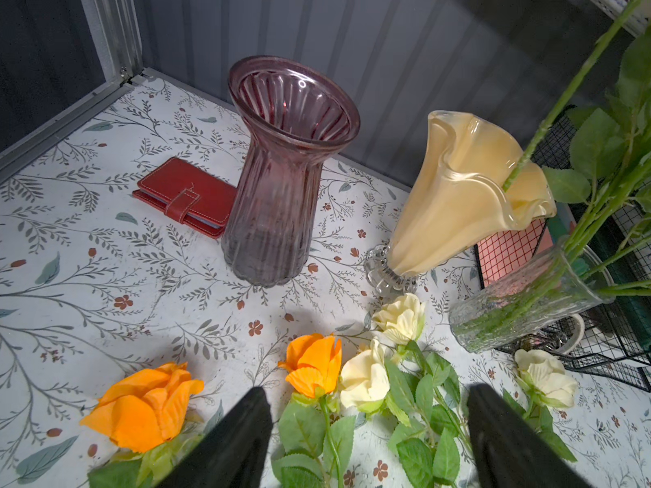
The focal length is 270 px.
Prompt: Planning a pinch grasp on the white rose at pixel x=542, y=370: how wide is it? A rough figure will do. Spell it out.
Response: Six centimetres.

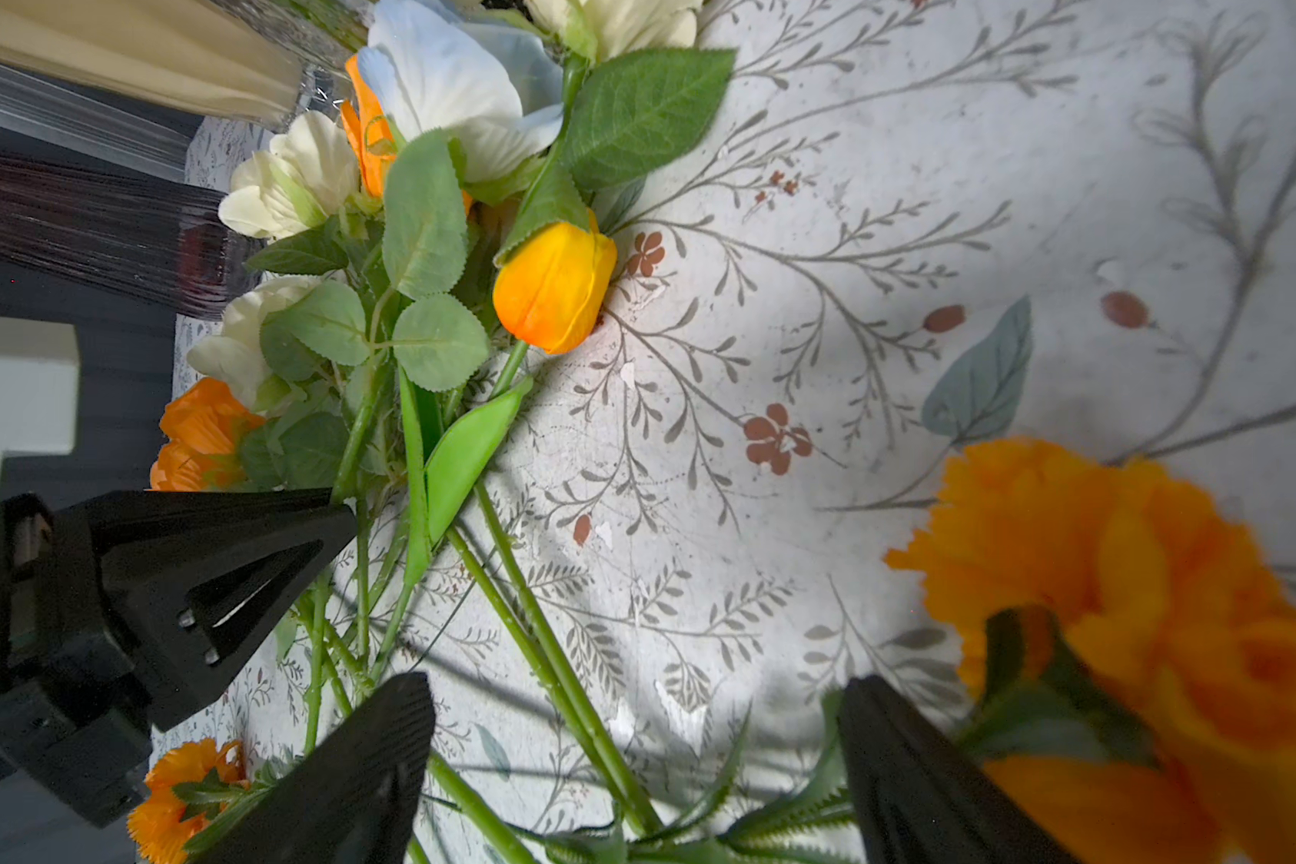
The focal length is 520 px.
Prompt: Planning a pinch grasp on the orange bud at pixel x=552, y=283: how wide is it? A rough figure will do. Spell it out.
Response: Four centimetres.

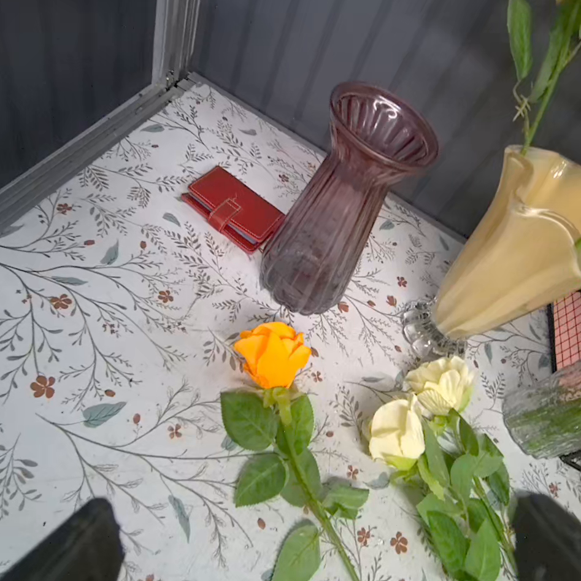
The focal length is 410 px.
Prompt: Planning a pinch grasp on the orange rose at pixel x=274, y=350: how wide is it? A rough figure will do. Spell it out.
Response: Six centimetres.

